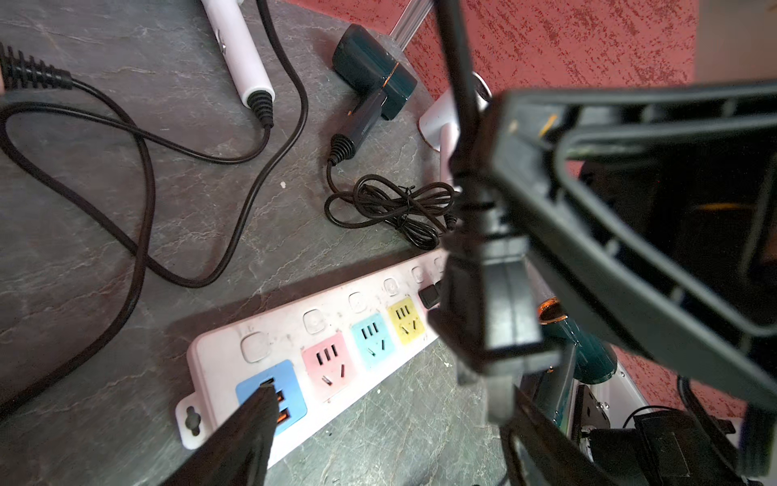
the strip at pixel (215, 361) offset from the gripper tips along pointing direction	4.6 cm
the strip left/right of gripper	left
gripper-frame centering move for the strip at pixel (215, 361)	left 9.6 cm / down 3.9 cm
